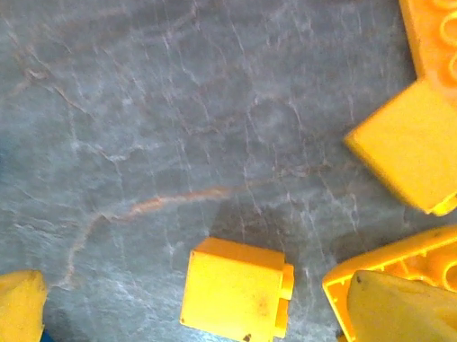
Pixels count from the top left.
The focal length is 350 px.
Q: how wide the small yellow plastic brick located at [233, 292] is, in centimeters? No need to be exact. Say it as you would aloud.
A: five centimetres
